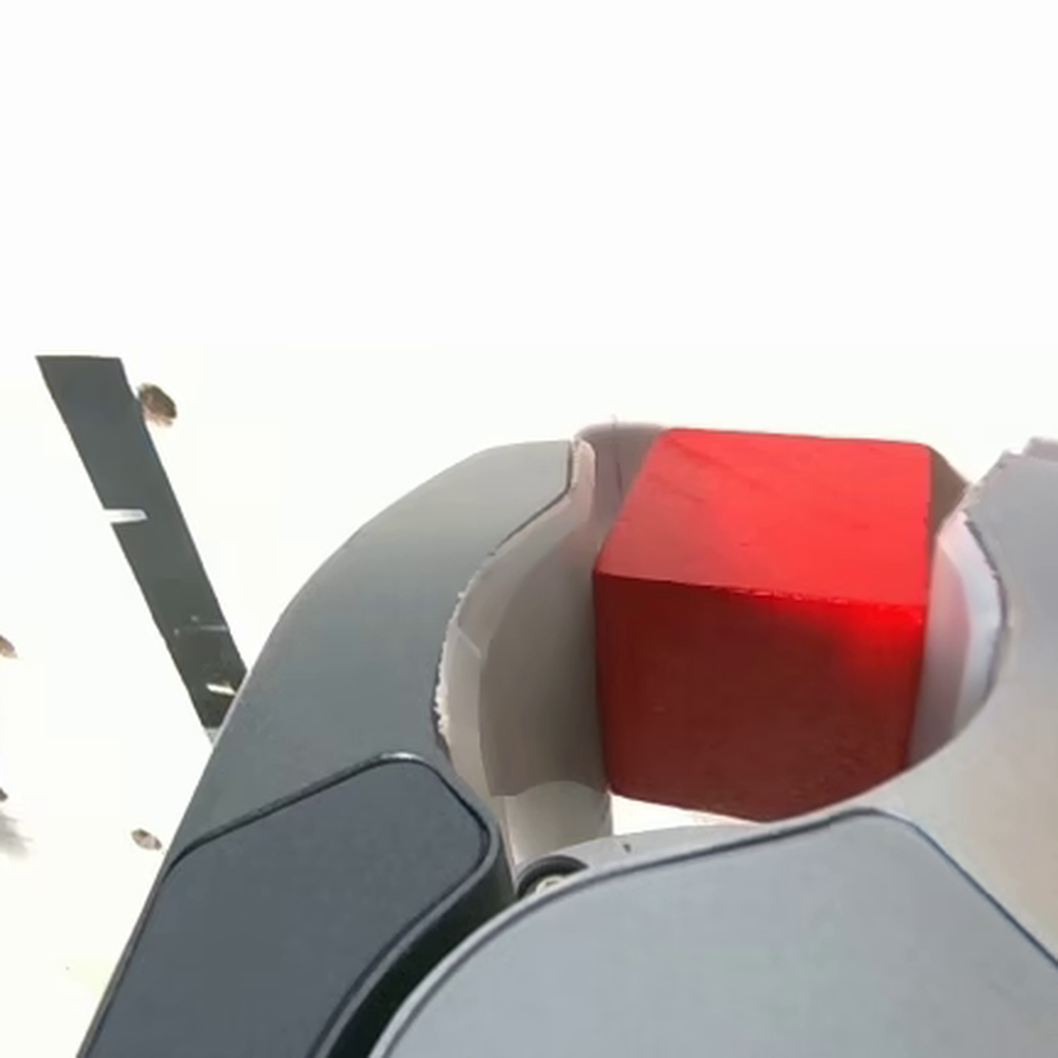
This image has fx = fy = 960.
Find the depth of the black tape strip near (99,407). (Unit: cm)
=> 18.2 cm from the camera.
